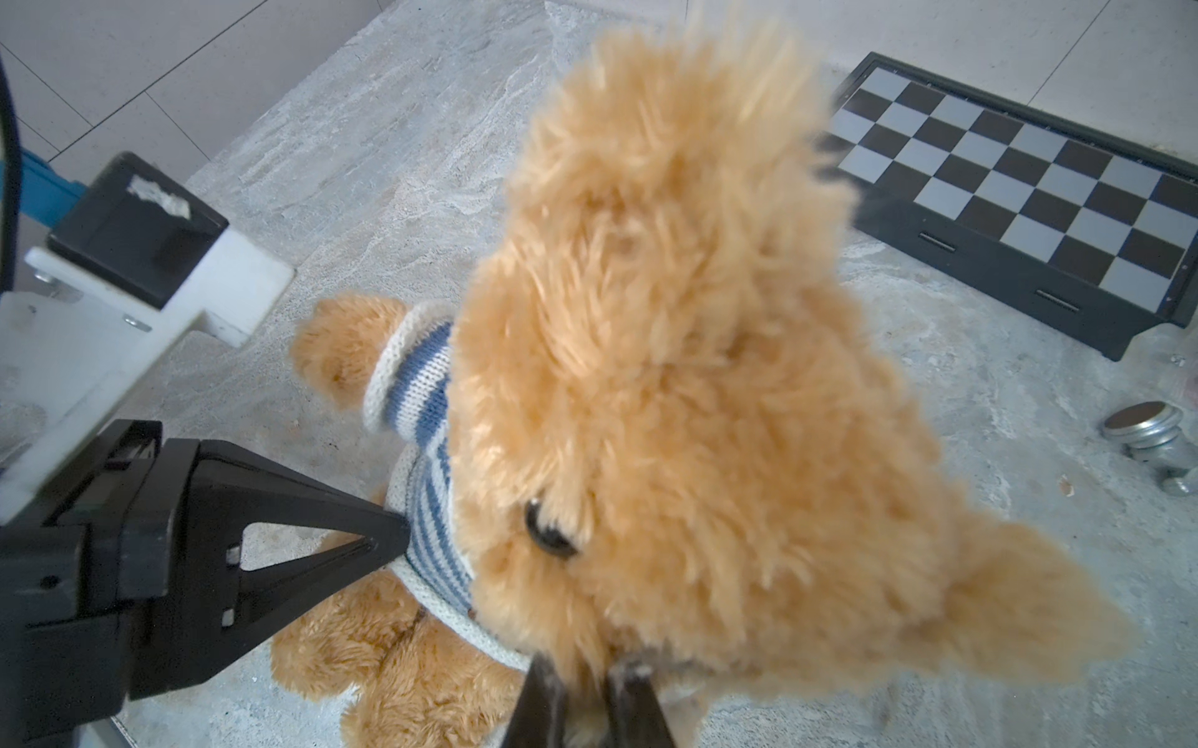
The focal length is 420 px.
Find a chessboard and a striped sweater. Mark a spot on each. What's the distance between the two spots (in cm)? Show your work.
Chessboard: at (1054, 214), depth ≈ 27.4 cm
Striped sweater: at (405, 406), depth ≈ 13.8 cm
Offset in the image plane ≈ 38.5 cm
Depth offset = 27.4 − 13.8 = 13.6 cm
Total distance = √(offset in the image plane² + depth offset²) = √(38.5² + 13.6²) = 40.8 cm
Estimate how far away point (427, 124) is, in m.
0.44
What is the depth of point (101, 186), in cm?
11.0
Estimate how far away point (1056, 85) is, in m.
0.36
